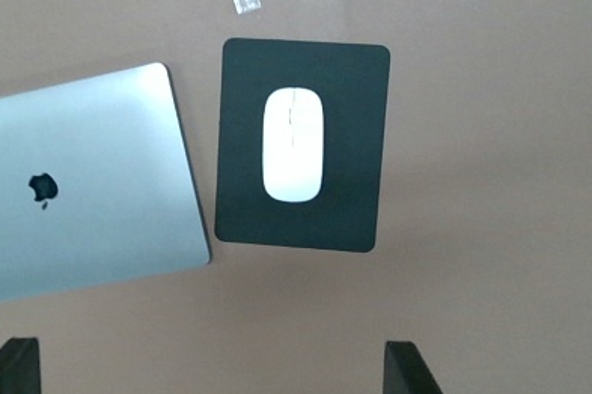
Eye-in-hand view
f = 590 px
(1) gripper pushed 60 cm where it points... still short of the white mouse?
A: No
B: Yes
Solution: A
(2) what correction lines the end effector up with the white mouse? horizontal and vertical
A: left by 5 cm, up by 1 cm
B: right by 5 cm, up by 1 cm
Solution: B
